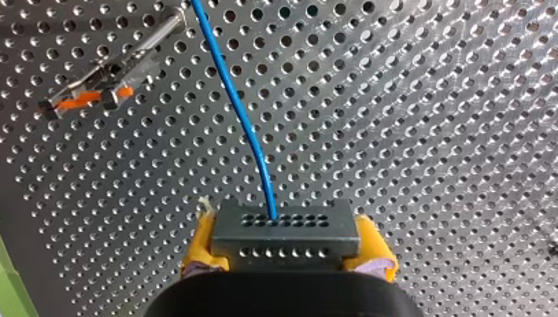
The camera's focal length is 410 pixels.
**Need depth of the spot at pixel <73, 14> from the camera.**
Around 30.6 centimeters.

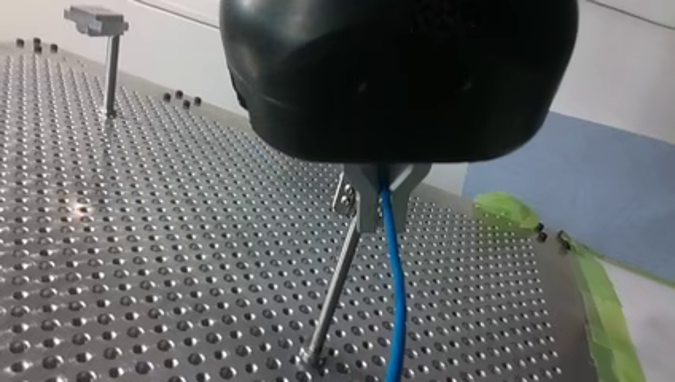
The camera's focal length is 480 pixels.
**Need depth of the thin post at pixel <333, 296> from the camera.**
Around 28.2 centimeters.

